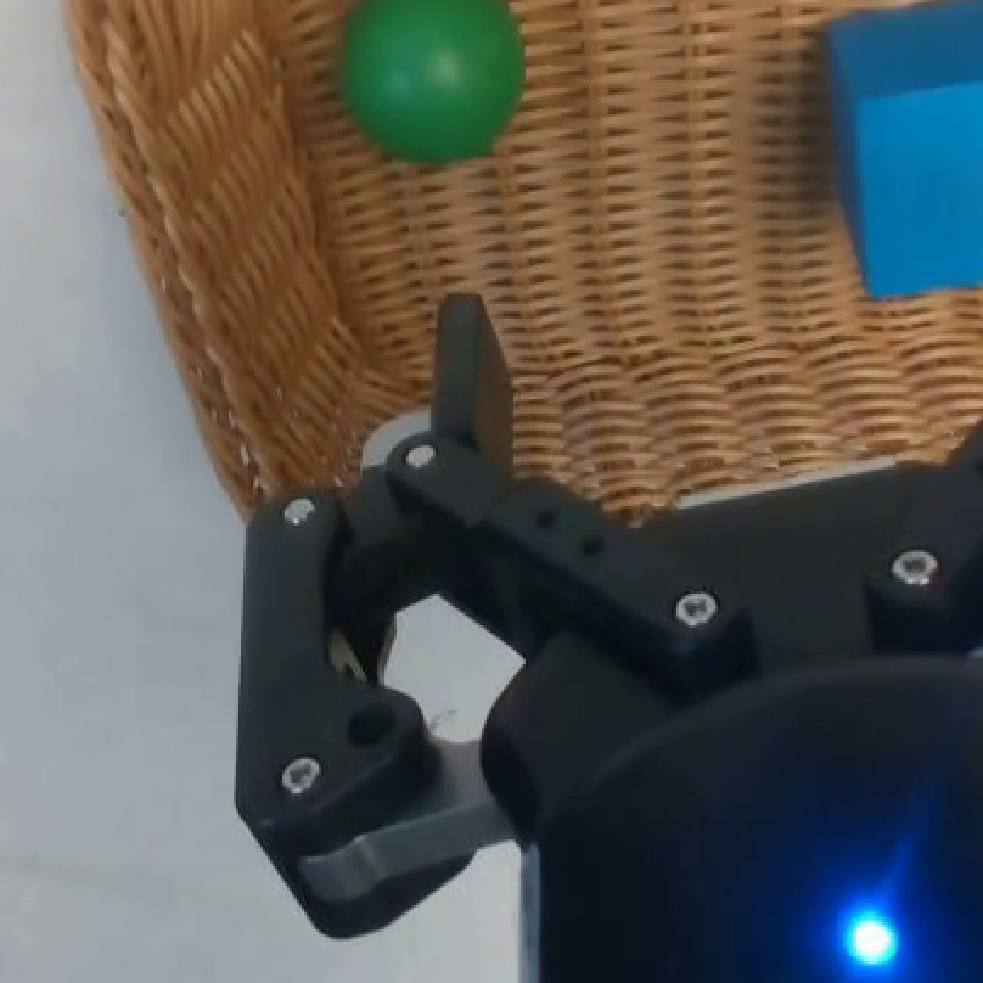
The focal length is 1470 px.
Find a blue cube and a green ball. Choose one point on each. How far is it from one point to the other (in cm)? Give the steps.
Blue cube: pixel (962, 91), depth ≈ 32.2 cm
Green ball: pixel (431, 74), depth ≈ 33.3 cm
Offset across the image ≈ 11.6 cm
Depth offset = 33.3 − 32.2 = 1.1 cm
Total distance = √(offset across the image² + depth offset²) = √(11.6² + 1.1²) = 11.7 cm
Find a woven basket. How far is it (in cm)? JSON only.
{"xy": [648, 237], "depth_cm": 39.8}
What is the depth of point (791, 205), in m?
0.392
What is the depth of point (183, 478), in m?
0.465
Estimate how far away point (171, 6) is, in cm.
32.3
